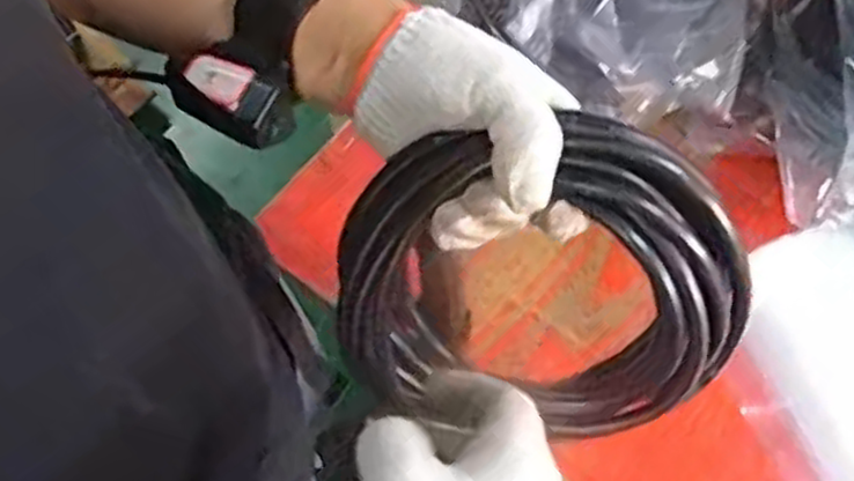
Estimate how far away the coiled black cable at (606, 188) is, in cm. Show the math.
Opposite edges: (338, 273), (750, 273)
Actual size ≈ 21.4 cm
Apparent size = 750 - 338 = 412 px
Focal length ≈ 860 px
Distance from the camera = focal length * actual size / apparent size = 860 * 21.4 / 412 = 44.7 cm
